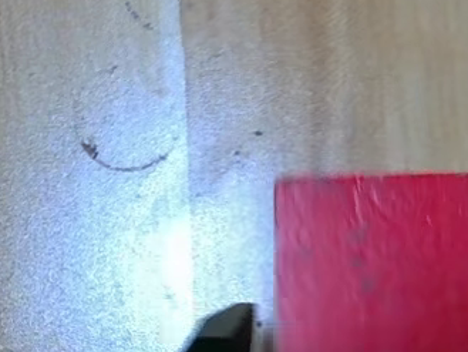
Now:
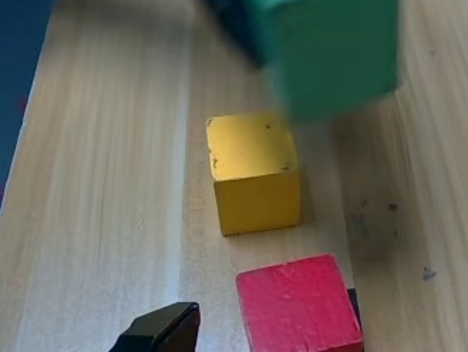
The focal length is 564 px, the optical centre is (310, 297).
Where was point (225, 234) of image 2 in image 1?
out of view
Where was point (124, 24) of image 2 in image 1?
out of view
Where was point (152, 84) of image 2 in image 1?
out of view
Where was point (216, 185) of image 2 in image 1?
out of view
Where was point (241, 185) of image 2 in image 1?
out of view
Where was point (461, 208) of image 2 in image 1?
out of view
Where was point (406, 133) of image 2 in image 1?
out of view
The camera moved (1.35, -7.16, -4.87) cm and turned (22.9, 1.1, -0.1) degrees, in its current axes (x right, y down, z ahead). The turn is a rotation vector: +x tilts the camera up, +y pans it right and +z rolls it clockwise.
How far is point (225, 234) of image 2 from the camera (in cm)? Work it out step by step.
In image 1: out of view, so can't triangulate
Estimated depth ≈ 26.4 cm
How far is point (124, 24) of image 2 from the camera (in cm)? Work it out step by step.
In image 1: out of view, so can't triangulate
Estimated depth ≈ 35.0 cm
